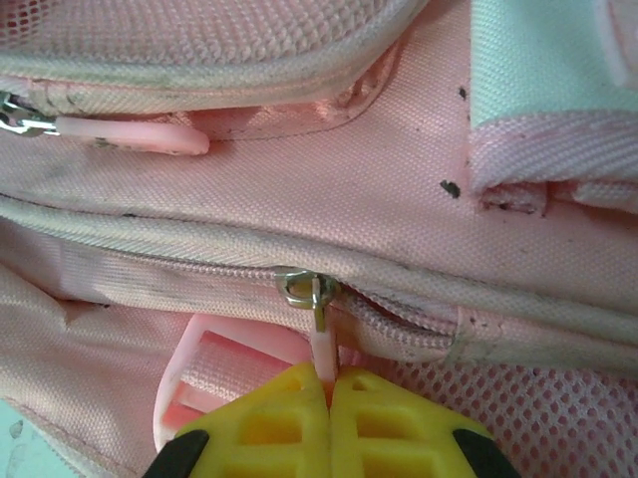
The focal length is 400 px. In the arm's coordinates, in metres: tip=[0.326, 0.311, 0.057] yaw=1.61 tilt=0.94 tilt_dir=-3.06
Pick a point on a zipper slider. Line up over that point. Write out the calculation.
Zipper slider: at (175, 139)
Going straight down, the gripper lands at: (327, 388)
Error right in the picture ≈ -0.027 m
Error up in the picture ≈ 0.044 m
Picture right, in the arm's axes = (cos(yaw), sin(yaw)) = (cos(1.61), sin(1.61)) = (-0.039, 0.999)
Picture up, in the arm's axes = (-sin(yaw), cos(yaw)) = (-0.999, -0.039)
Move = error right × picture right + error up × picture up = -0.027 × (-0.039, 0.999) + 0.044 × (-0.999, -0.039) = (-0.043, -0.029) m
Target = tip + move = (0.326, 0.311) + (-0.043, -0.029) = (0.283, 0.282) m
Distance to move = √((-0.043)² + (-0.029)²) = 0.052 m
Lined up before moving (within 0.02 m)? 0.052 ≥ 0.02, so no
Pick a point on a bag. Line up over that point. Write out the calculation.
Bag: at (333, 173)
Going straight down, the gripper lands at: (327, 388)
Error right in the picture ≈ 0.004 m
Error up in the picture ≈ 0.038 m
Picture right, in the arm's axes = (cos(yaw), sin(yaw)) = (cos(1.61), sin(1.61)) = (-0.039, 0.999)
Picture up, in the arm's axes = (-sin(yaw), cos(yaw)) = (-0.999, -0.039)
Move = error right × picture right + error up × picture up = 0.004 × (-0.039, 0.999) + 0.038 × (-0.999, -0.039) = (-0.038, 0.003) m
Target = tip + move = (0.326, 0.311) + (-0.038, 0.003) = (0.288, 0.314) m
Distance to move = √((-0.038)² + 0.003²) = 0.038 m
Lined up before moving (within 0.02 m)? 0.038 ≥ 0.02, so no
